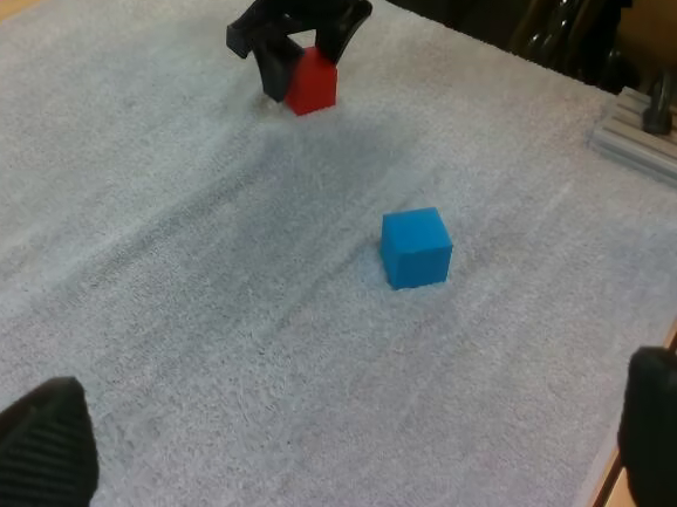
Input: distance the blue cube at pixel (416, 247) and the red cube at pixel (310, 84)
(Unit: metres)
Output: Roughly 0.206 metres.
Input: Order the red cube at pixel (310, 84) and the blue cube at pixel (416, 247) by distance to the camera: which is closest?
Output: The blue cube is closer to the camera.
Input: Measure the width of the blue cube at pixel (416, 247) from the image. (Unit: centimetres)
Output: Something like 5.2 centimetres.
